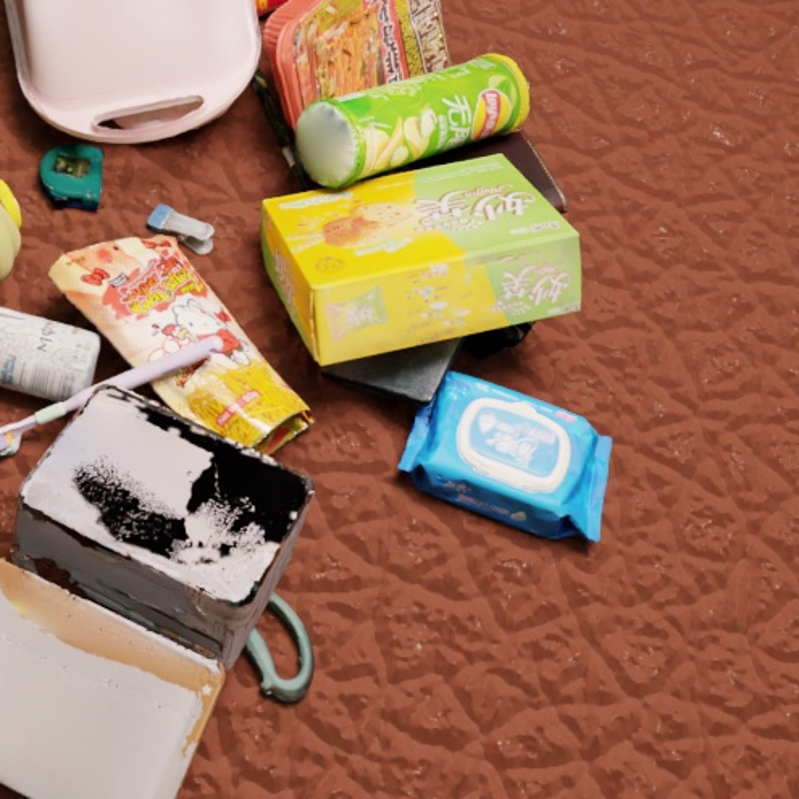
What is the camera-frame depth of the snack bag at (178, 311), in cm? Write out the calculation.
Edges: (96, 243), (285, 444)
Physical span across the line of sight ~ 21.0 cm
Span in pixels = sqrt((285 - 96)**2 + (444 - 243)**2) = 276 px
Focal length ~ 1480 px
Depth = focal length * physical span / span in pixels = 1480 * 21.0 / 276 = 112.6 cm
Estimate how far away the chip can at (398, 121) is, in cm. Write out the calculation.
Edges: (297, 153), (528, 88)
Physical span across the line of sight ~ 19.7 cm
Span in pixels = sqrt((528 - 297)**2 + (153 - 88)**2) = 240 px
Depth = focal length * physical span / span in pixels = 1480 * 19.7 / 240 = 121.5 cm
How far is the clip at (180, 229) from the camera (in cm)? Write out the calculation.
Edges: (148, 215), (213, 245)
Physical span across the line of sight ~ 5.8 cm
Span in pixels = sqrt((213 - 148)**2 + (245 - 215)**2) = 72 px
Depth = focal length * physical span / span in pixels = 1480 * 5.8 / 72 = 119.2 cm
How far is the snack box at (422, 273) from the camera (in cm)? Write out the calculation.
Edges: (273, 287), (569, 223)
Physical span across the line of sight ~ 23.3 cm
Span in pixels = sqrt((569 - 273)**2 + (287 - 223)**2) = 303 px
Depth = focal length * physical span / span in pixels = 1480 * 23.3 / 303 = 113.8 cm
